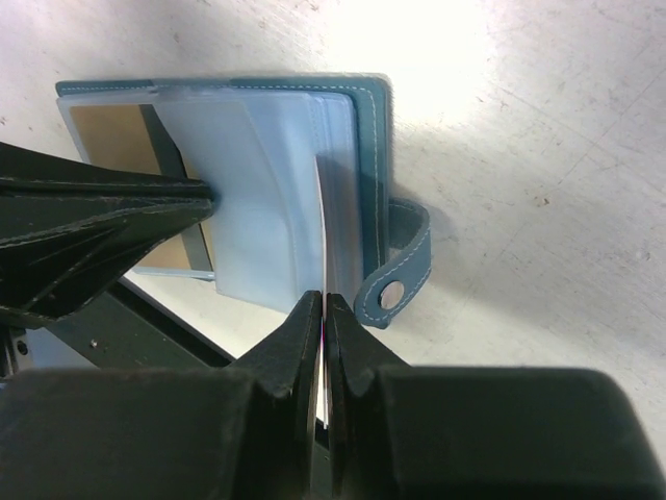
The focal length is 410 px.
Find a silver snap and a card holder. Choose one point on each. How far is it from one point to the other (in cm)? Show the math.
Silver snap: at (393, 291), depth ≈ 14.2 cm
Card holder: at (338, 127), depth ≈ 13.7 cm
Gap across the image ≈ 5.8 cm
Depth gap = 14.2 - 13.7 = 0.5 cm
Straight-line distance = √(gap across the image² + depth gap²) = √(5.8² + 0.5²) = 5.8 cm
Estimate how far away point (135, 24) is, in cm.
15.7
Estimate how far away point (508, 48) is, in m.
0.107
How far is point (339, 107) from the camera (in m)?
0.132
